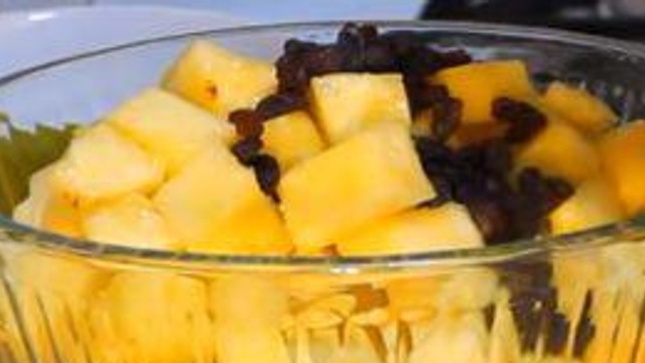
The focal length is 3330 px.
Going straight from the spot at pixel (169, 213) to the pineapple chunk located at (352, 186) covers 5 centimetres.
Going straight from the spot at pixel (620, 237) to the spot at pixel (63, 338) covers 13 centimetres.
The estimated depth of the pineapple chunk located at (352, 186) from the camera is 77 centimetres.
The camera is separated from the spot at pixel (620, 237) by 75 centimetres.
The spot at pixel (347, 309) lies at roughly 75 centimetres from the camera.
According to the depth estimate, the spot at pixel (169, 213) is 79 centimetres from the camera.
